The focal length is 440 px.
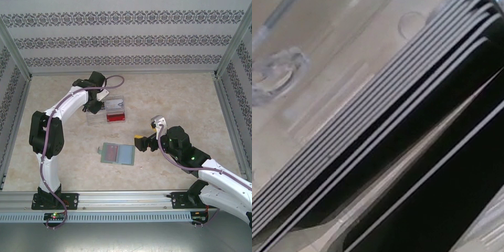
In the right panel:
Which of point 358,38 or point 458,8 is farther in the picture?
point 358,38

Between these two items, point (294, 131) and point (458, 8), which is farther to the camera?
point (294, 131)

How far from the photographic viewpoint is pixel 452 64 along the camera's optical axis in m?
0.077

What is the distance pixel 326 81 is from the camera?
0.614 feet

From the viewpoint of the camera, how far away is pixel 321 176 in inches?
3.37

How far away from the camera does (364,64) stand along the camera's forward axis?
0.181 m

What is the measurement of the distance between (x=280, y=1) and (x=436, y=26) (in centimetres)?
12.7

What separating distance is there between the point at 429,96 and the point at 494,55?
0.015 m

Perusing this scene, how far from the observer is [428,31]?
7.5 centimetres

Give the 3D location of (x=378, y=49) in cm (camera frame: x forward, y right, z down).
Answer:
(17.9, 0.0, -3.1)

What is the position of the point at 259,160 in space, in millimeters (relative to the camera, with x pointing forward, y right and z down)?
(204, -56, 17)

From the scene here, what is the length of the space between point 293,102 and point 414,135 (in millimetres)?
115

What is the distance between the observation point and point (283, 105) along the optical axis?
19.5cm

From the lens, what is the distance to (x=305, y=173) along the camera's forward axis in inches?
3.39

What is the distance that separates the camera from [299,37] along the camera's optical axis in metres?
0.187

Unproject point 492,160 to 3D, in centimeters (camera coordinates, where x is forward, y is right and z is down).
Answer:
(7.9, 2.1, 0.6)

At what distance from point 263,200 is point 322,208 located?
1.3 cm

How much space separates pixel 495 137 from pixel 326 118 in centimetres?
11.8

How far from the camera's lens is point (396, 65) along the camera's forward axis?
78 mm
